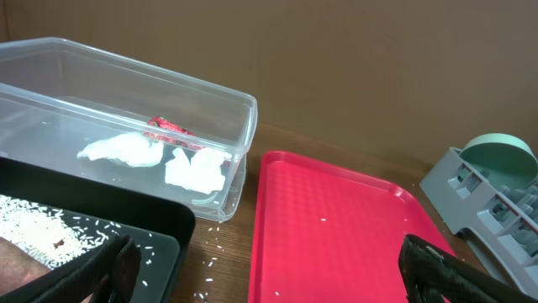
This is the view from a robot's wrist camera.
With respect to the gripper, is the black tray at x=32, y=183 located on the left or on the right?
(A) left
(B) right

(A)

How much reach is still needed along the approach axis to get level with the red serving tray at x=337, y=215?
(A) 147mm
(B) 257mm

(B)

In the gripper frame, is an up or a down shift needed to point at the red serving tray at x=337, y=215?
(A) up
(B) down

(B)

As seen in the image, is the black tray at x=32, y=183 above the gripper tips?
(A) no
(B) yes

(B)

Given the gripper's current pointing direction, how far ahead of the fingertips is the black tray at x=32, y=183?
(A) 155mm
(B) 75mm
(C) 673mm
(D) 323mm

(A)

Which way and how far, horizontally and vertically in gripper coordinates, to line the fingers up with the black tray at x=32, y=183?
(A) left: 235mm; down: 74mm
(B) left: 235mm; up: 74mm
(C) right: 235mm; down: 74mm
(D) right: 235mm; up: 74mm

(A)

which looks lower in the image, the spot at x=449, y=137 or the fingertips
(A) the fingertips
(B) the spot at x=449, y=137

(A)

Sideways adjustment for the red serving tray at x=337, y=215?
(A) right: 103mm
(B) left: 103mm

(A)

